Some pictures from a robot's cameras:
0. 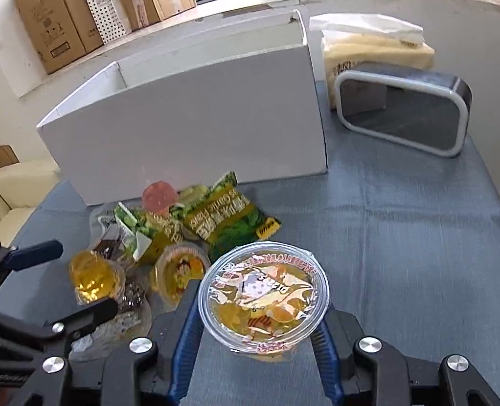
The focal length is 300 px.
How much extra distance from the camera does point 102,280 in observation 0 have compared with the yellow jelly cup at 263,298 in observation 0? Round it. About 0.10 m
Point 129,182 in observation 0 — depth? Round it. About 0.30 m
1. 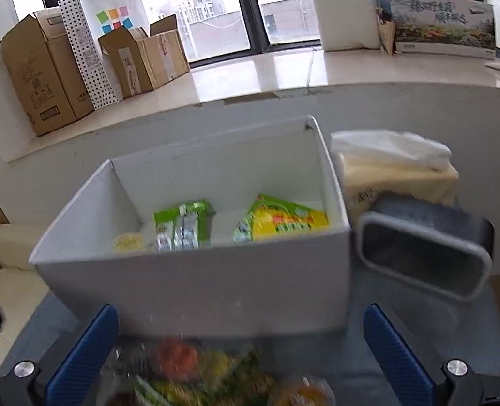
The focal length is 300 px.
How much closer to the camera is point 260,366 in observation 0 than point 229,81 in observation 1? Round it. 0.43 m
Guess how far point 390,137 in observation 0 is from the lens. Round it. About 0.27 m
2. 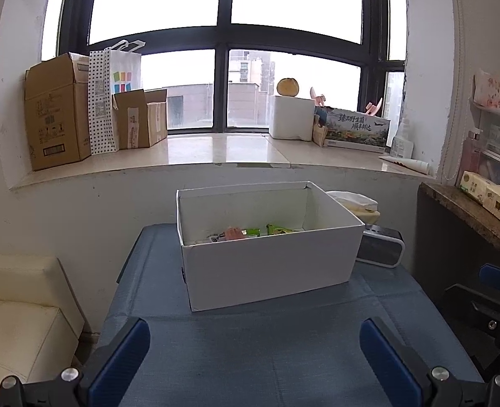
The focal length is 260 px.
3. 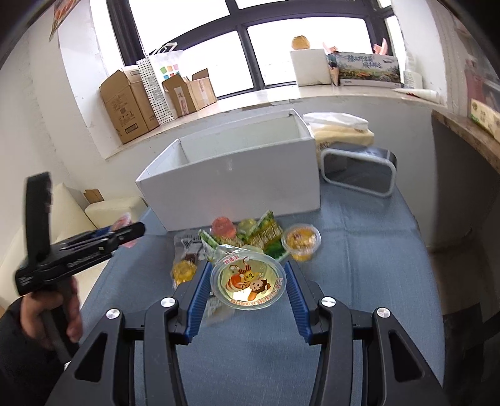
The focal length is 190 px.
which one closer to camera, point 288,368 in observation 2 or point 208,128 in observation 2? Point 288,368 in observation 2
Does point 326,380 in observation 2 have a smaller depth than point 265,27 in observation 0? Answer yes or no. Yes
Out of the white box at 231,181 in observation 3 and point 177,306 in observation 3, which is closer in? Point 177,306 in observation 3
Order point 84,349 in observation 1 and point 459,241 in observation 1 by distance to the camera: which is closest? Point 84,349 in observation 1
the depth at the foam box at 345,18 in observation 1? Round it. About 0.63 m
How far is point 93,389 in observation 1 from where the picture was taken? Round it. About 0.22 m
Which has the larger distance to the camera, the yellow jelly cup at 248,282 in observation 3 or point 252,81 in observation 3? Point 252,81 in observation 3
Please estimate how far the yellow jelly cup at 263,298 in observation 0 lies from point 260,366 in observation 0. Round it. About 0.08 m
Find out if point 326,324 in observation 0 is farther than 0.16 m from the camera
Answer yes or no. No
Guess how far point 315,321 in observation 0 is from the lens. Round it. About 0.09 m
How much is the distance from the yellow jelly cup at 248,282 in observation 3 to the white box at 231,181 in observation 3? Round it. About 0.18 m
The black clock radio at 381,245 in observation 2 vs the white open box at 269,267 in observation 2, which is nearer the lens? The white open box
